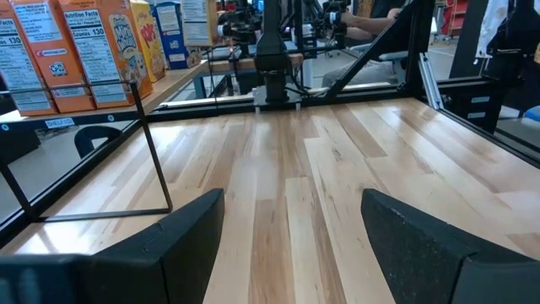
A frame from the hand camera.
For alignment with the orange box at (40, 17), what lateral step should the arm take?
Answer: Left 24.9cm.
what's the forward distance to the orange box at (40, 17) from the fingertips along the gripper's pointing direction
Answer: 21.2cm.
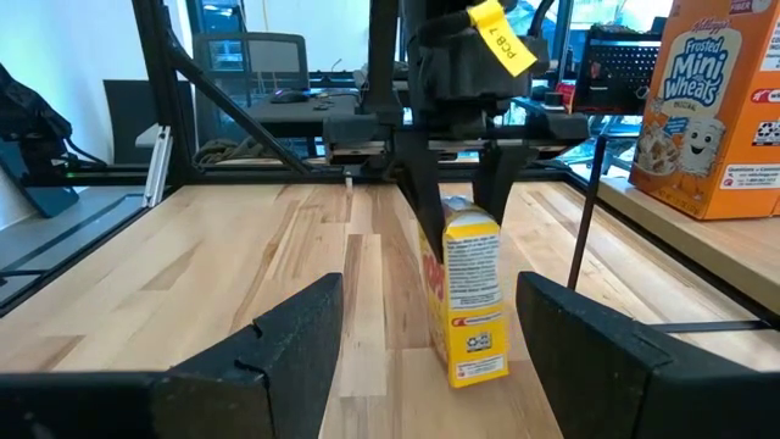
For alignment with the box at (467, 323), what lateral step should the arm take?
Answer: Right 3.5cm.
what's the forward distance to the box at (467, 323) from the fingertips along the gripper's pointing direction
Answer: 12.6cm.
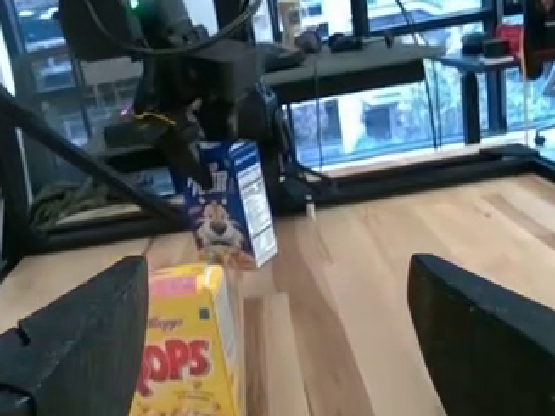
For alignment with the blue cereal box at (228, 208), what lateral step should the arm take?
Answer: Left 1.6cm.
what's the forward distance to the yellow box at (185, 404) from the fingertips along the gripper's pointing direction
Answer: 17.9cm.
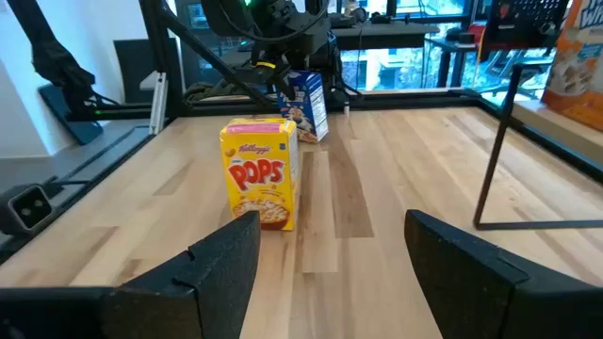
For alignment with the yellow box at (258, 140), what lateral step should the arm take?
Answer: Left 6.1cm.
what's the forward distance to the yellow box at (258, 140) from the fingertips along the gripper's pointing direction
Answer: 20.6cm.
